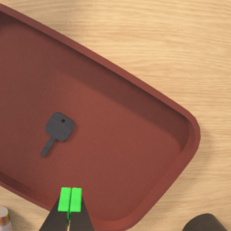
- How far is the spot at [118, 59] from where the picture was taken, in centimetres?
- Roughly 21.6 cm
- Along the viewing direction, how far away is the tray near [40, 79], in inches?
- Roughly 8.3 in
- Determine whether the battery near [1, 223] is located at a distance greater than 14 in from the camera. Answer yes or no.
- No
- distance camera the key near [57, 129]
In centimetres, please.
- Roughly 22.6 cm
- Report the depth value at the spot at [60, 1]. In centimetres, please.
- Roughly 19.3 cm
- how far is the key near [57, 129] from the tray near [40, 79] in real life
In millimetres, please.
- Roughly 55 mm
